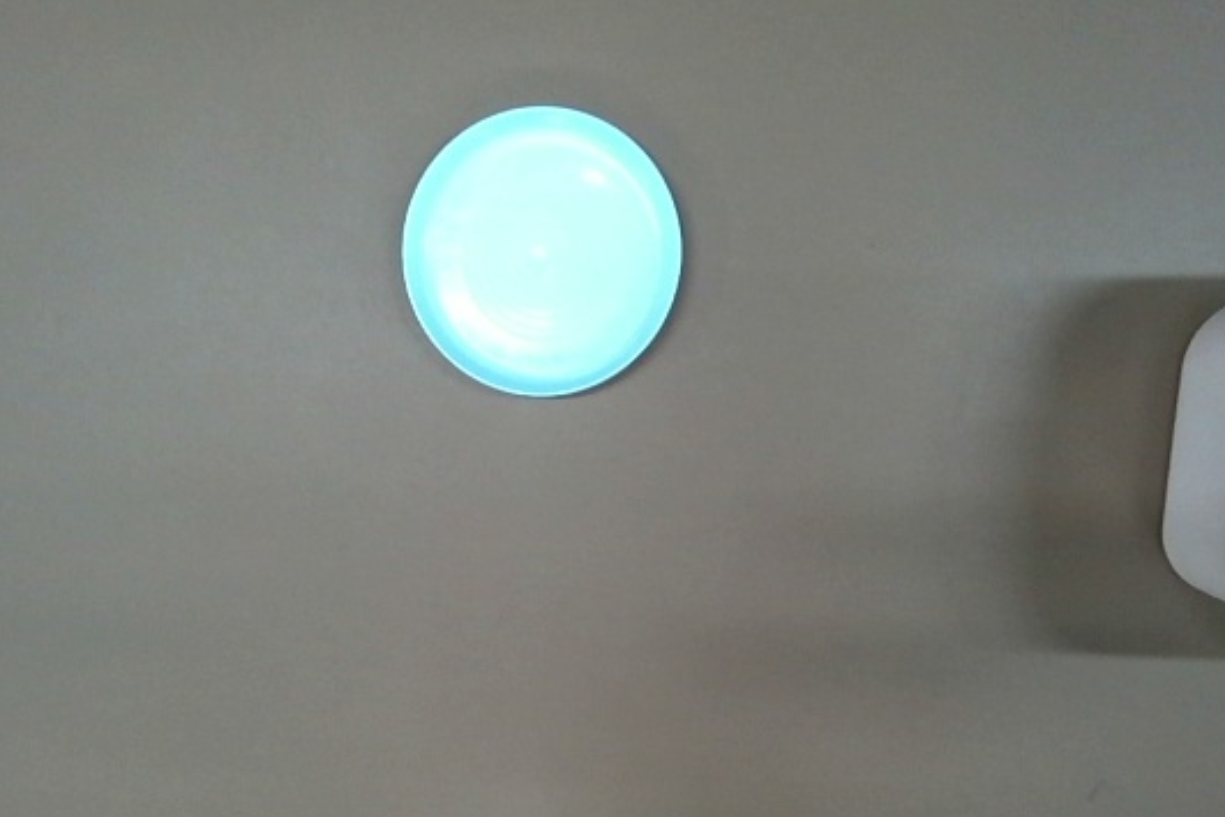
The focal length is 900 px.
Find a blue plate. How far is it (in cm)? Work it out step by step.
Location: (540, 238)
Edges: (542, 107), (542, 395)
Apparent size = 395 - 107 = 288 px
True size ≈ 18.5 cm
Depth = focal length × true size / apparent size = 900 × 18.5 / 288 = 57.8 cm
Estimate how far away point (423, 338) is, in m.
0.618
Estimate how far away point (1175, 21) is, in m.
0.562
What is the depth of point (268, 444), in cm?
63.6
